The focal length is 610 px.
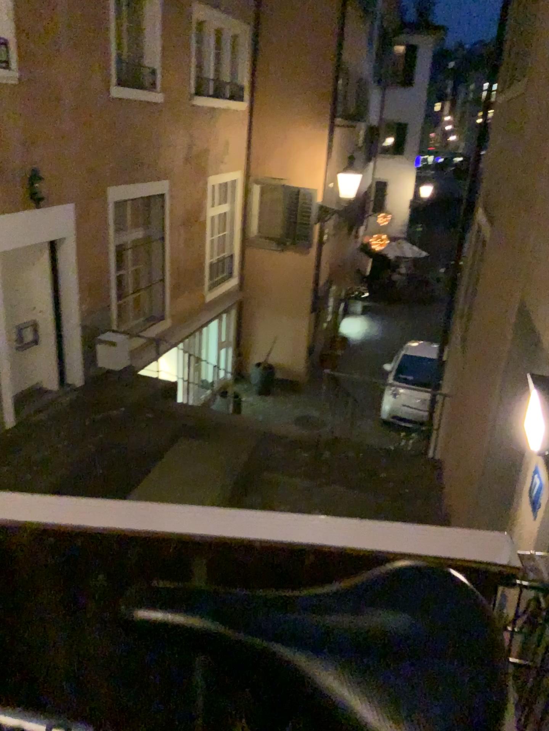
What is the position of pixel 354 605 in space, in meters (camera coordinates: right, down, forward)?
(0.06, 0.18, 0.45)

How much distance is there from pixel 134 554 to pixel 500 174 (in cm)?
416

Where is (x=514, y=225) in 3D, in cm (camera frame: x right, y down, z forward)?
(147, -80, 369)

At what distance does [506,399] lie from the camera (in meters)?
3.64

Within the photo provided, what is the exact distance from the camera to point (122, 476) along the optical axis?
14.9 feet

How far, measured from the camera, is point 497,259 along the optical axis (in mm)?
3998

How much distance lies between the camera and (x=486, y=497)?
12.9 ft

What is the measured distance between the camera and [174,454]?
495cm

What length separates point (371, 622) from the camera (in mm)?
418

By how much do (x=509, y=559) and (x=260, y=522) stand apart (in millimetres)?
294

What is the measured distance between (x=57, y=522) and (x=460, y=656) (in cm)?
50

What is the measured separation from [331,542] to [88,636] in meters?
0.39

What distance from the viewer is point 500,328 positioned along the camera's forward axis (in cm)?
369

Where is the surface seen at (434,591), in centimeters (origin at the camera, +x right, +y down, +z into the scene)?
(12, 17, 43)

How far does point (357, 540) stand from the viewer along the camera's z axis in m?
0.70

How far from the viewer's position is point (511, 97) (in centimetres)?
420

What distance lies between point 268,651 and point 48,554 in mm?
458
